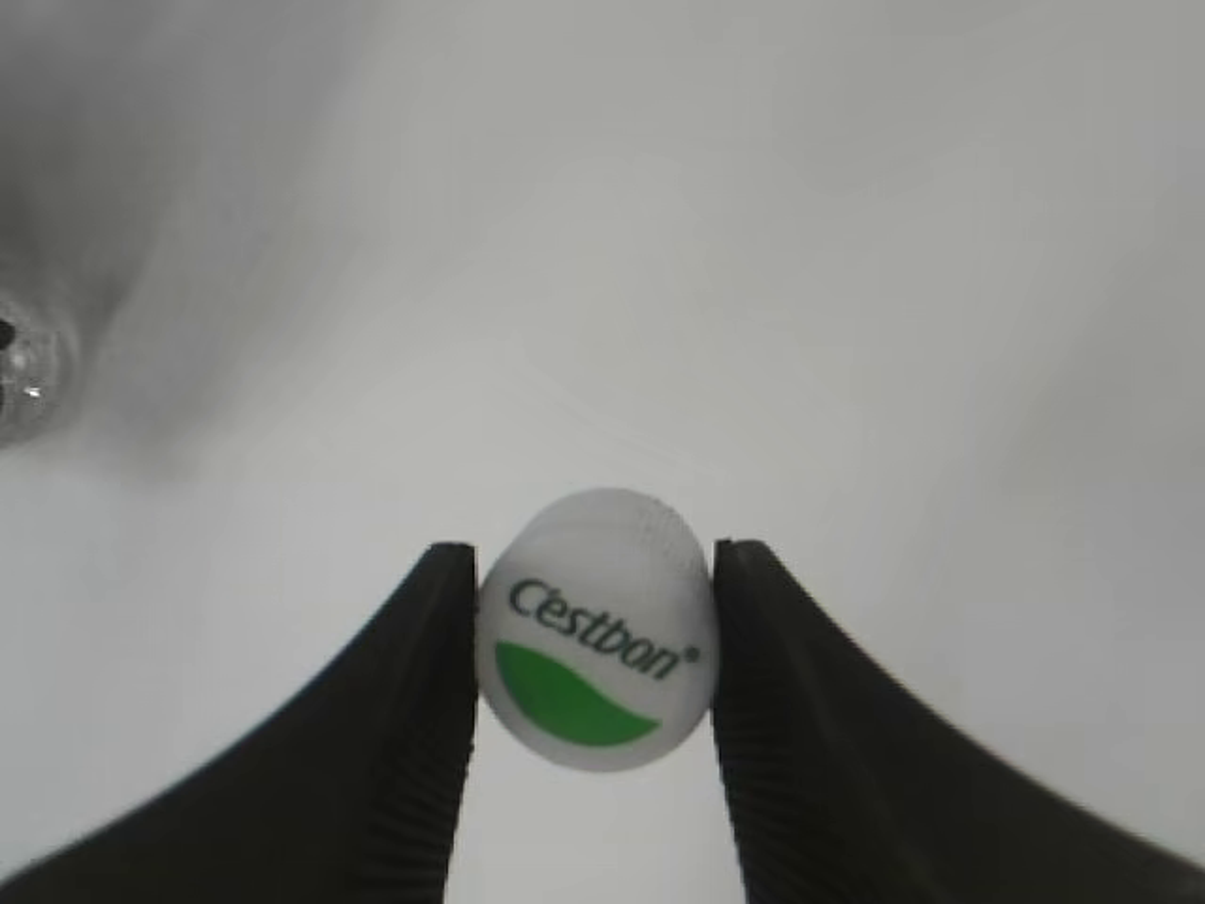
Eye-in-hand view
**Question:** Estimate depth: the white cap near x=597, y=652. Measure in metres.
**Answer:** 0.105

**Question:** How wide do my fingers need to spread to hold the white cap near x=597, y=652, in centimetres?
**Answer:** 2.8

